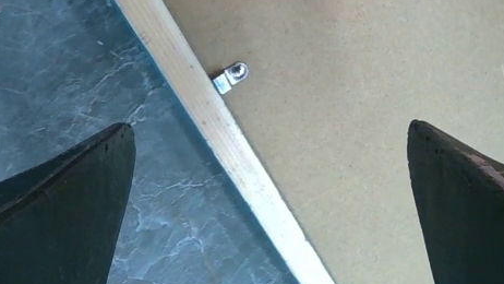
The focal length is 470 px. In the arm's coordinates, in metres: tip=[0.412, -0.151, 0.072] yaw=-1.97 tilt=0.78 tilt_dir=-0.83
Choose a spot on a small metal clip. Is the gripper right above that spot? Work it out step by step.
Small metal clip: pixel (234, 74)
Spot straight below the gripper: (218, 93)
Gap right in the image ~ 0.008 m
Gap up in the image ~ 0.007 m
Image right, in the arm's axes = (cos(yaw), sin(yaw)) = (cos(-1.97), sin(-1.97)) = (-0.389, -0.921)
Image up, in the arm's axes = (-sin(yaw), cos(yaw)) = (0.921, -0.389)
Move = gap right * image right + gap up * image up = 0.008 * (-0.389, -0.921) + 0.007 * (0.921, -0.389) = (0.003, -0.010) m
Target = tip + move = (0.412, -0.151) + (0.003, -0.010) = (0.415, -0.161) m
Distance to move = sqrt(0.003**2 + (-0.010)**2) = 0.010 m
Lined up (within 0.02 m)? 0.010 < 0.02, so yes
